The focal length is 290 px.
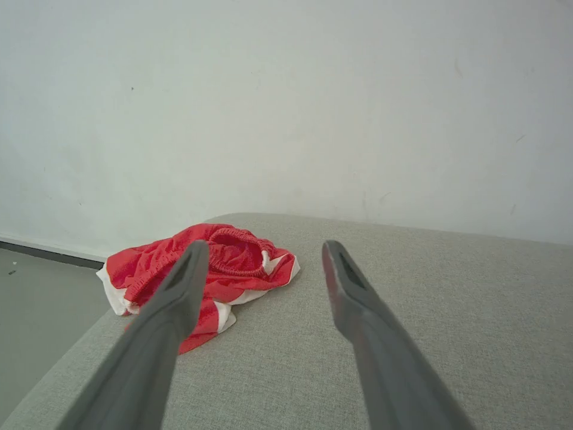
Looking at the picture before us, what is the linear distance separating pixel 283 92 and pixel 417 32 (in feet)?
0.781

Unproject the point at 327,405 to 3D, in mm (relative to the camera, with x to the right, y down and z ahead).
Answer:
(32, 147, 228)

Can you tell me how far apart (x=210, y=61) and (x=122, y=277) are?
1.402ft

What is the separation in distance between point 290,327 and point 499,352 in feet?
0.588

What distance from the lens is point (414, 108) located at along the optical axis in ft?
1.665

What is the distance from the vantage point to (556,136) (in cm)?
47.3

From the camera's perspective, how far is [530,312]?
0.901 feet

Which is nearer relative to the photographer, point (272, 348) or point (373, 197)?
point (272, 348)

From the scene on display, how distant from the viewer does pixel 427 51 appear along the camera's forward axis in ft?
1.506

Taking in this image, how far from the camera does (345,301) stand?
0.270 feet

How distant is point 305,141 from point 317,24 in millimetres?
205

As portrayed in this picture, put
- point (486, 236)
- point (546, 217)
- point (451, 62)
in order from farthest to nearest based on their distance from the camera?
point (546, 217) → point (451, 62) → point (486, 236)

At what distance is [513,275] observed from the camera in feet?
1.052

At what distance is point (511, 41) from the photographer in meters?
0.425

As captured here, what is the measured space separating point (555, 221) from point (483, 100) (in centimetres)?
27.6

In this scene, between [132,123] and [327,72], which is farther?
[132,123]

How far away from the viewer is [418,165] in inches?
21.95

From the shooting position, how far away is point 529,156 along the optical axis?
0.499 m

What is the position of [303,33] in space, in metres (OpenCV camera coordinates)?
(0.029, -0.310, 0.488)

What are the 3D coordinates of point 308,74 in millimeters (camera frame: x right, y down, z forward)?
(39, -253, 520)

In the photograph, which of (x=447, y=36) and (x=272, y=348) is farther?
(x=447, y=36)

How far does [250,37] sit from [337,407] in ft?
1.824

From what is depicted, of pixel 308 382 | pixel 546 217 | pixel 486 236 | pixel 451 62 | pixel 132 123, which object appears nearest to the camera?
pixel 308 382
